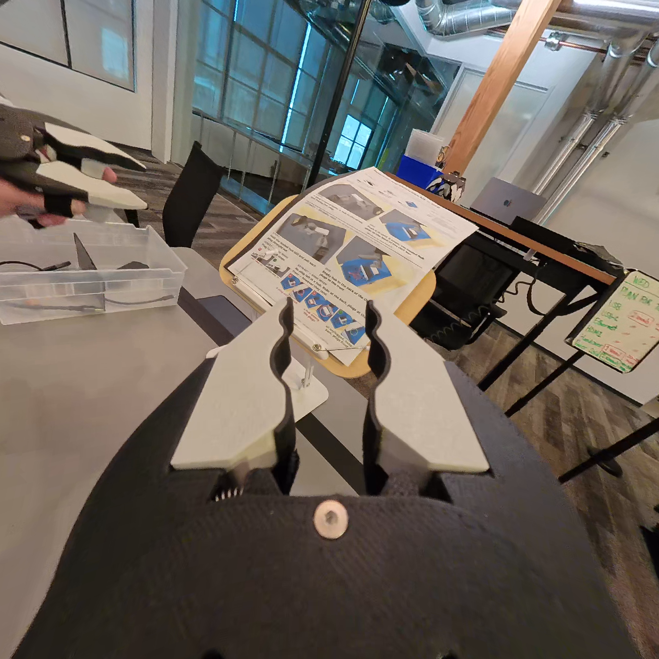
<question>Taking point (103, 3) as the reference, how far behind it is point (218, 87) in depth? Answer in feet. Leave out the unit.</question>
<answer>4.2</answer>
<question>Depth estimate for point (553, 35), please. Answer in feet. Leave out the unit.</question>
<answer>8.3</answer>
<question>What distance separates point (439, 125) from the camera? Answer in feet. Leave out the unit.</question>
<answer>11.1</answer>
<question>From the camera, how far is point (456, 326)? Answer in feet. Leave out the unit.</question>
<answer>5.8</answer>
